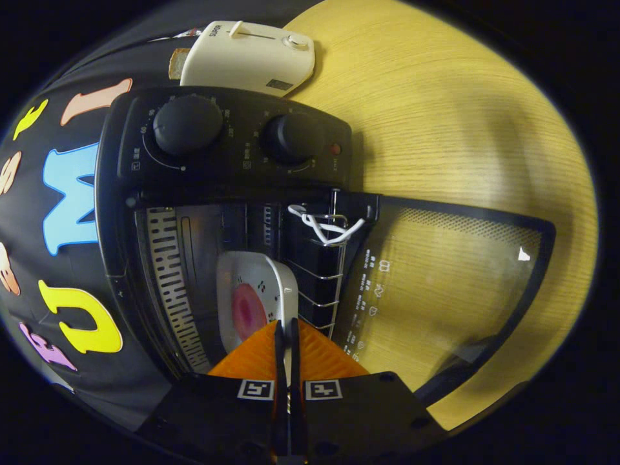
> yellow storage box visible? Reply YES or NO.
NO
